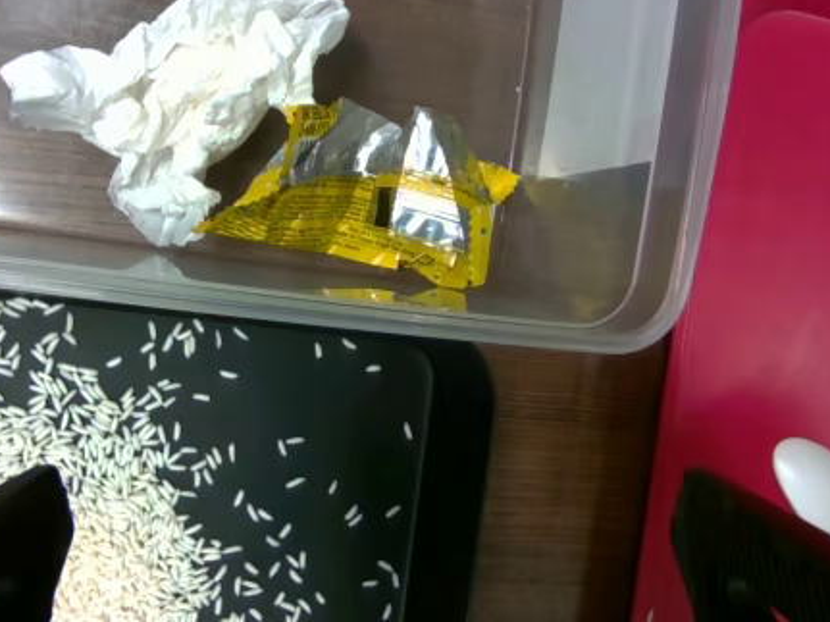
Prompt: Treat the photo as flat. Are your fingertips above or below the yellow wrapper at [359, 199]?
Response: The fingertips appear below the yellow wrapper at [359, 199] in the photo.

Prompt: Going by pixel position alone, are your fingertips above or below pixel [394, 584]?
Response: The fingertips appear above pixel [394, 584] in the photo.

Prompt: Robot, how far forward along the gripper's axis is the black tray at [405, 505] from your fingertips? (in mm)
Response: 106 mm ahead.

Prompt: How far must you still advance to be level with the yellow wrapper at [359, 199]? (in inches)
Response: Approximately 4.5 in.

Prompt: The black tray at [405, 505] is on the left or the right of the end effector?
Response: Right for the black tray at [405, 505].

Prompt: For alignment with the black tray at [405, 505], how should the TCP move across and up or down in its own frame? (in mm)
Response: Go 11 mm to the right and 112 mm down.

